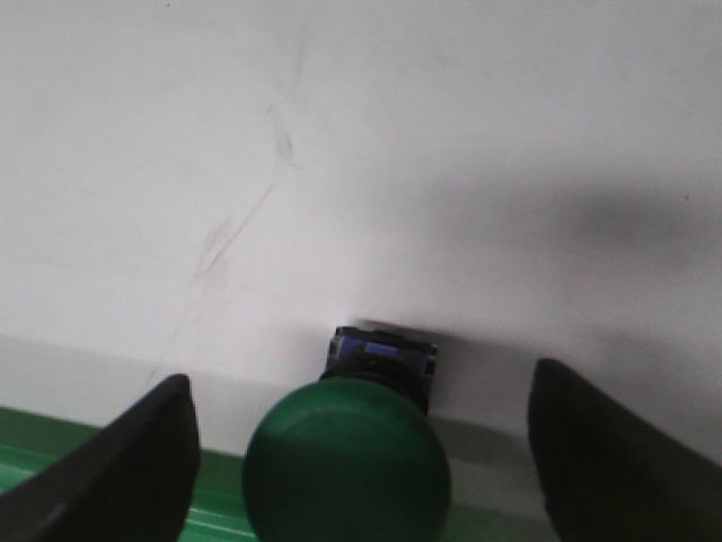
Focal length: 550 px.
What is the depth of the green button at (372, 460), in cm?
10.4
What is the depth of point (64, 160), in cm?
19.2
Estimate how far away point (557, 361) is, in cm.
11.4
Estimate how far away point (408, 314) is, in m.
0.178
